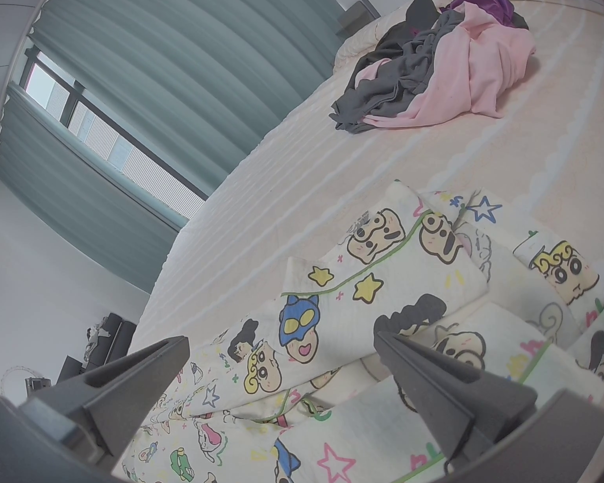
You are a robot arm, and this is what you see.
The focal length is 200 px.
nearer item, point (141, 248) vs point (436, 170) - point (436, 170)
point (120, 226) depth from viewpoint - 1.52 m
d(point (290, 355), point (204, 192)) - 1.71 m
